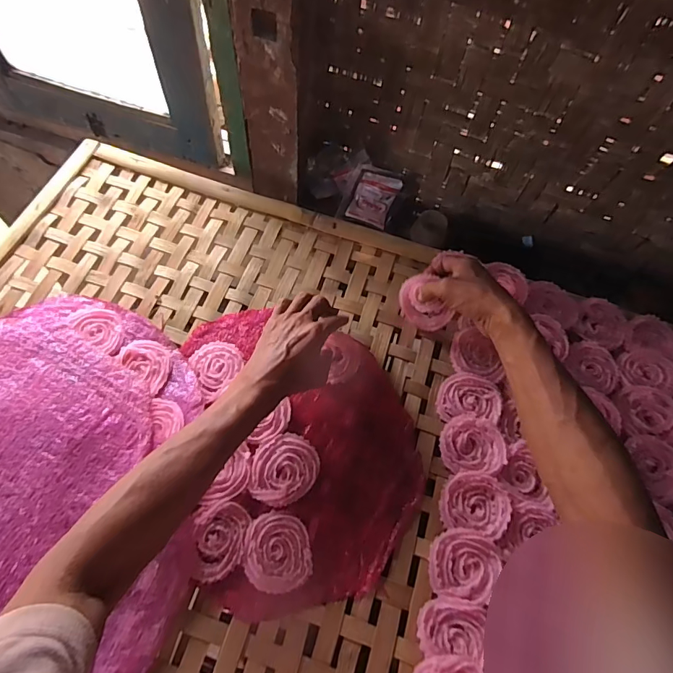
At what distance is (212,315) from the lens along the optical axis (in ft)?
1.89

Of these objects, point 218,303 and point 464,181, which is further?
point 464,181

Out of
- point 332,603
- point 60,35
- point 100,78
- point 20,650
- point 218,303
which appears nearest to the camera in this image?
point 20,650

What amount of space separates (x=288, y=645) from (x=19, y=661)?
248 millimetres

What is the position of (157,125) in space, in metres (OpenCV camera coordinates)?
(-0.307, -0.362, 0.721)

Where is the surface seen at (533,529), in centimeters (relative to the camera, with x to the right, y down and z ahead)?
(21.3, 20.6, 49.3)

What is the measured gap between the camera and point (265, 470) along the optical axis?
501 mm

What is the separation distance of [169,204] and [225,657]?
1.815 feet

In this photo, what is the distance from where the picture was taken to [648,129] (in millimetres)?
541

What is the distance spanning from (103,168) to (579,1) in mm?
662

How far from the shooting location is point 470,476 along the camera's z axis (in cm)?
51.0

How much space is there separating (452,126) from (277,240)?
12.51 inches

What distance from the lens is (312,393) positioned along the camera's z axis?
0.54 metres

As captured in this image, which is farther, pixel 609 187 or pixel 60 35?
pixel 60 35

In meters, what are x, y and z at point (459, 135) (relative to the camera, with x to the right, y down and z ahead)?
(0.189, -0.312, 0.652)

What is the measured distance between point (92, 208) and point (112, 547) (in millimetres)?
481

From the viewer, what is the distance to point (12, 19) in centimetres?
66.6

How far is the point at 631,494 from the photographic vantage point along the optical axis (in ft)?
1.15

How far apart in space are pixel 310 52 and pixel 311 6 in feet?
0.20

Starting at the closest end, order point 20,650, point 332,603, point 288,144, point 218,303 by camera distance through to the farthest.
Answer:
point 20,650 < point 332,603 < point 218,303 < point 288,144

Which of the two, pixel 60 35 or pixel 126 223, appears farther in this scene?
pixel 60 35

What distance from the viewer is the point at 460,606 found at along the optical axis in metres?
0.46

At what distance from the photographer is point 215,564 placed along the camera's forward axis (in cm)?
46.5
